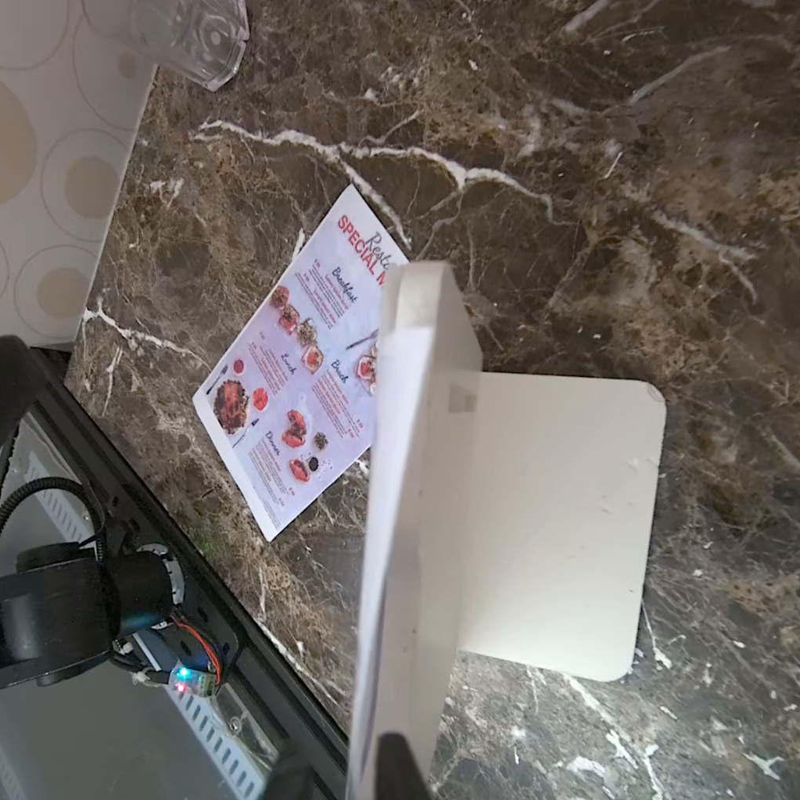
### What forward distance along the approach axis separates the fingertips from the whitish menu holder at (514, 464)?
Approx. 19.8 centimeters

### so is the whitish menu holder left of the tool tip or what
No

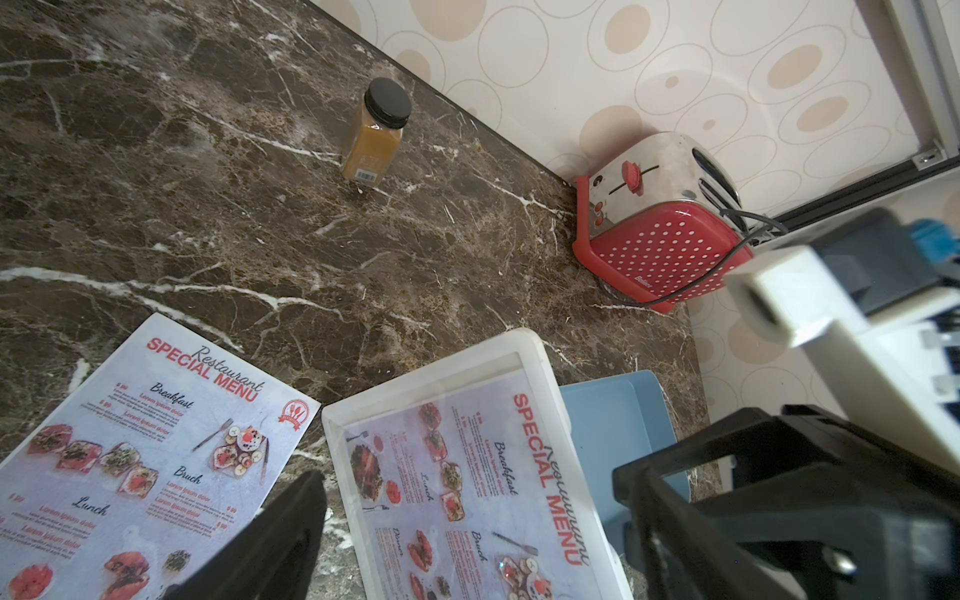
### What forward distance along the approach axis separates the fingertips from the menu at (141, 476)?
Approx. 8.9 centimeters

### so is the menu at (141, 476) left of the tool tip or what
Yes

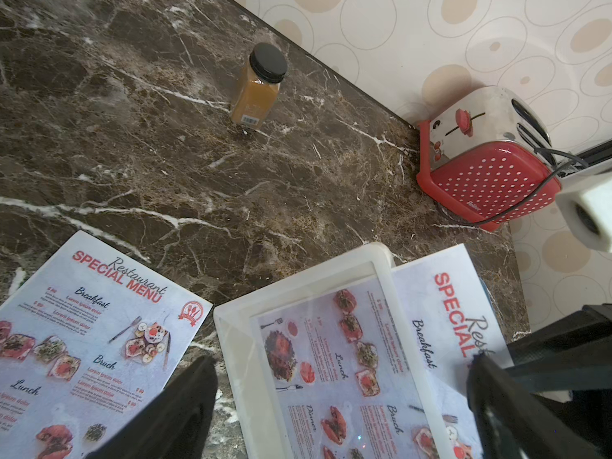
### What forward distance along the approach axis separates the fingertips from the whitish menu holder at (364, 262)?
Approx. 9.0 centimeters

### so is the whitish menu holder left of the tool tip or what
No

